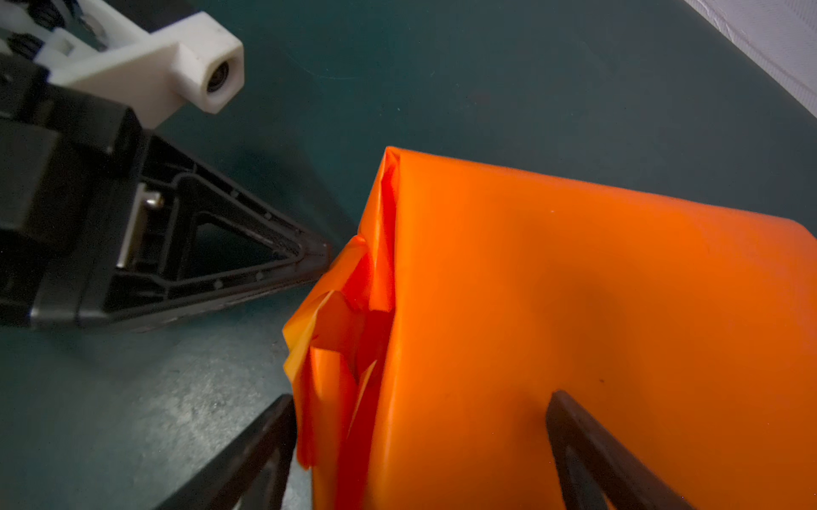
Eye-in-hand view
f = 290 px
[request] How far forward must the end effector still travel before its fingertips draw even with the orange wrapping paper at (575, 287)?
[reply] about 4.3 centimetres
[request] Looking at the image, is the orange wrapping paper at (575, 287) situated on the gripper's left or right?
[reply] right
